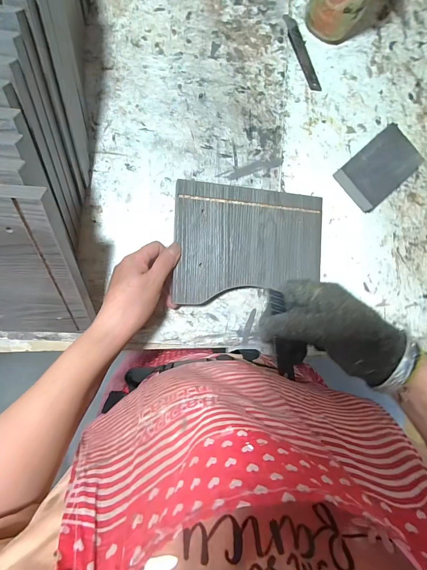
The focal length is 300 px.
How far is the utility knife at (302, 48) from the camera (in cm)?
41.1
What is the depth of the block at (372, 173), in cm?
41.0
